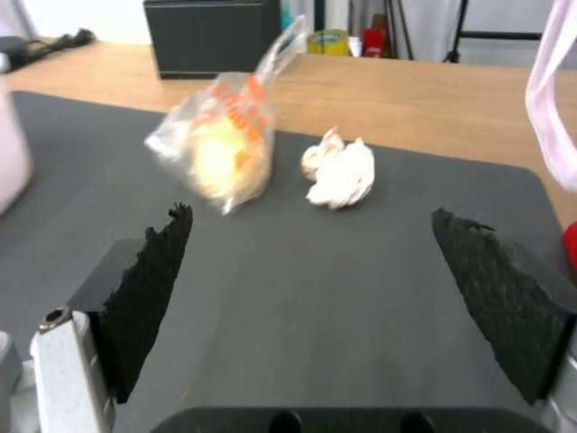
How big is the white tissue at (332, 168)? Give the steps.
Actual size ≈ 6.9 cm
Opposite edges: (304, 173), (374, 162)
Size in the image = √((374 − 304)² + (173 − 162)²) = 71 px
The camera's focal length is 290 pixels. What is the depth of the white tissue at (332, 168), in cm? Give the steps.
Distance from the camera = focal length × actual size / size in the image = 290 × 6.9 / 71 = 28.2 cm
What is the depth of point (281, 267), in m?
0.24
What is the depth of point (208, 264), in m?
0.24
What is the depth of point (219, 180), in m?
0.26
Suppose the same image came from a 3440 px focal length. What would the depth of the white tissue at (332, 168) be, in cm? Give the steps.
Distance from the camera = focal length × actual size / size in the image = 3440 × 6.9 / 71 = 334.3 cm
